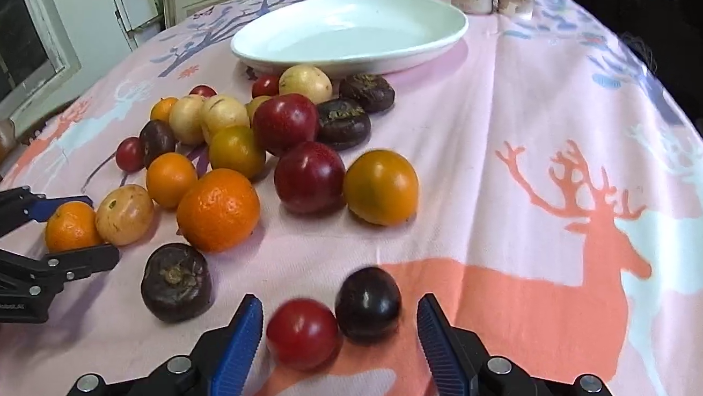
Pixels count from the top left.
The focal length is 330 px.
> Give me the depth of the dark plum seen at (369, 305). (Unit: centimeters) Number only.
11.7
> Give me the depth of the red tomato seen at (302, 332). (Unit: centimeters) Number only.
11.3
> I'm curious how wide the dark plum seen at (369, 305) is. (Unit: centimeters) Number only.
2.6
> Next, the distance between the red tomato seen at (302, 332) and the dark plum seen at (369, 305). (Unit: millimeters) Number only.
26
